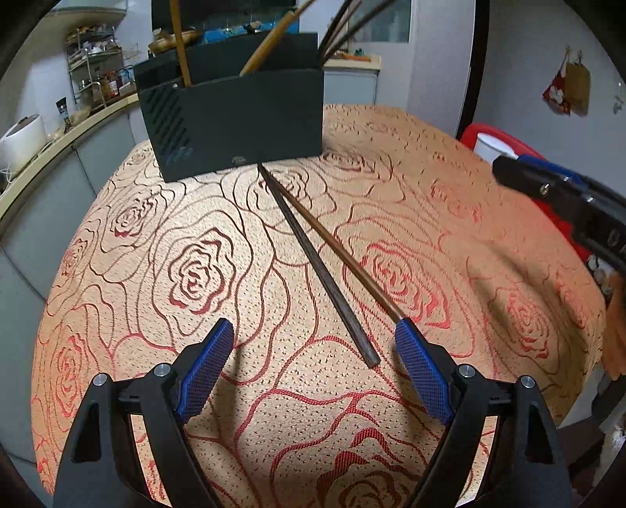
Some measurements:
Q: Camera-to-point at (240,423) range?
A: 99mm.
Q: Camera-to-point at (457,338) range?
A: 129mm.
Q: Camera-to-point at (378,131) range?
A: 363mm.
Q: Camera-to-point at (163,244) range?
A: 184mm.
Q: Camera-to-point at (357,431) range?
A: 98mm.
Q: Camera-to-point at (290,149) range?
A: 270mm.
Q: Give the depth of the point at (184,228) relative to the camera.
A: 196mm.
